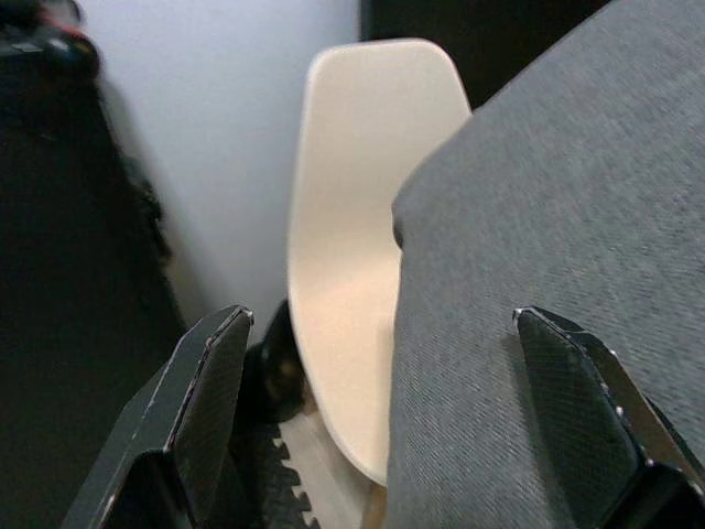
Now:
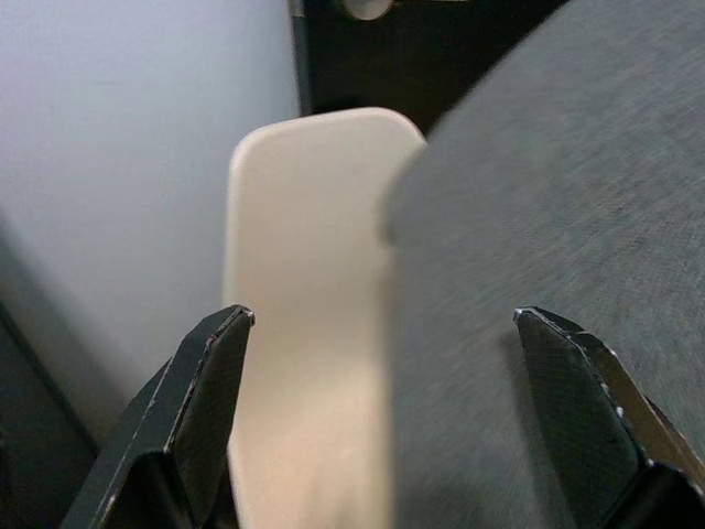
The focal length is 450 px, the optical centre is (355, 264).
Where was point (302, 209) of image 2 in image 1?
[353, 117]
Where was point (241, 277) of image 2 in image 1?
[307, 163]
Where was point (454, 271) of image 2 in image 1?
moved
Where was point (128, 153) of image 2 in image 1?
[219, 71]
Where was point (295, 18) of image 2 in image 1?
out of view
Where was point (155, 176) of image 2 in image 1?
[237, 92]
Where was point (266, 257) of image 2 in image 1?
[325, 150]
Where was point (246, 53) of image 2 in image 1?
out of view
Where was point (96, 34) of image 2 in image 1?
out of view
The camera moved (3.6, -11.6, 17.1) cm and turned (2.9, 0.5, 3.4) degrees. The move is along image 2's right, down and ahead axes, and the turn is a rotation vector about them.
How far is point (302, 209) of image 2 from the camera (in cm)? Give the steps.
In image 1: (353, 117)
Lens distortion: small
Corrected for the turn = (353, 117) rotated by (-2.9, -0.5, -3.4) degrees = (341, 142)
Shift in y = 142 − 209 = -67 px
Pixels from centre = 142 − 264 = -122 px
Depth = (focal length × move down − pixels from centre × move ahead) ÷ shift = (450 × (-11.6) − (-122) × 17.1) ÷ (-67) = (-5220 − (-2086.2)) ÷ (-67) = -3133.8 ÷ (-67) = 46.8 cm
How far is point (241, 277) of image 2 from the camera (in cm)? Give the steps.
In image 1: (307, 163)
Lens distortion: small
Corrected for the turn = (307, 163) rotated by (-2.9, -0.5, -3.4) degrees = (298, 190)
Shift in y = 190 − 277 = -87 px
Pixels from centre = 190 − 264 = -74 px
Depth = (focal length × move down − pixels from centre × move ahead) ÷ shift = (450 × (-11.6) − (-74) × 17.1) ÷ (-87) = (-5220 − (-1265.4)) ÷ (-87) = -3954.6 ÷ (-87) = 45.5 cm
